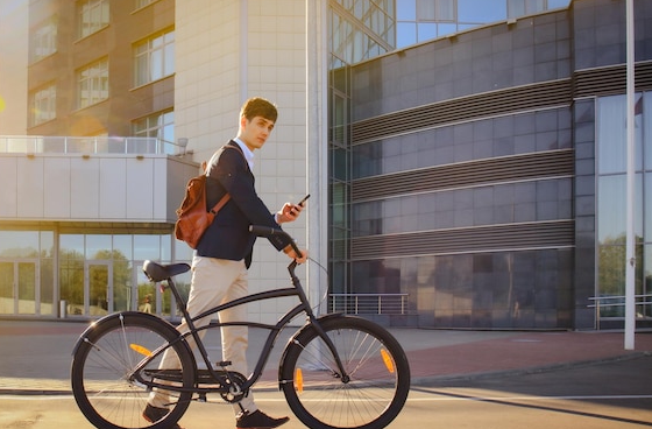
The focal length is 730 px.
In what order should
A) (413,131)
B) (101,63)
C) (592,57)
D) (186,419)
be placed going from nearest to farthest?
1. (186,419)
2. (592,57)
3. (413,131)
4. (101,63)

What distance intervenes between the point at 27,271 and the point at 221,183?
2499cm

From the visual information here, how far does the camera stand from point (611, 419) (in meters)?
5.67

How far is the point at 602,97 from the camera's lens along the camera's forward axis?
2005 cm

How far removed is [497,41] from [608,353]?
506 inches

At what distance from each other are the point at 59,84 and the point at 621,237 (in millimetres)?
24160

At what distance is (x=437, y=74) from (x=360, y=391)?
65.3 feet

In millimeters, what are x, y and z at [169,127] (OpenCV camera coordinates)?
(-5798, -3212, 27120)

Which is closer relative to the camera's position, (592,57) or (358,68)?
(592,57)

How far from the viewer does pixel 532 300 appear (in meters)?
21.0

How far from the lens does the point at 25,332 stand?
62.5 feet

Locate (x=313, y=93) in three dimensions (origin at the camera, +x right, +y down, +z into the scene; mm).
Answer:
(-179, -1765, 10706)

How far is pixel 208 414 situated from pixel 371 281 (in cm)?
1914

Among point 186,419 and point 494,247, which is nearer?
point 186,419

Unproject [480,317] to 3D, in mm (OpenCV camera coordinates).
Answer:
(4625, 3089, 21833)

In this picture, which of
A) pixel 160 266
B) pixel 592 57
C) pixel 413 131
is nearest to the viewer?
pixel 160 266

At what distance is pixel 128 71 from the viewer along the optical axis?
95.2 ft

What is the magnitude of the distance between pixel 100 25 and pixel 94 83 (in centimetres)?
241

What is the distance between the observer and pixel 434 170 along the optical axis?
23.3m

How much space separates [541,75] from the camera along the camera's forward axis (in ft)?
70.0

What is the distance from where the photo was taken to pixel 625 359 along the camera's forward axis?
11.5m

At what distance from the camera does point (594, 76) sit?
66.1ft

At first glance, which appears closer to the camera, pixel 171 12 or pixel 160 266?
pixel 160 266
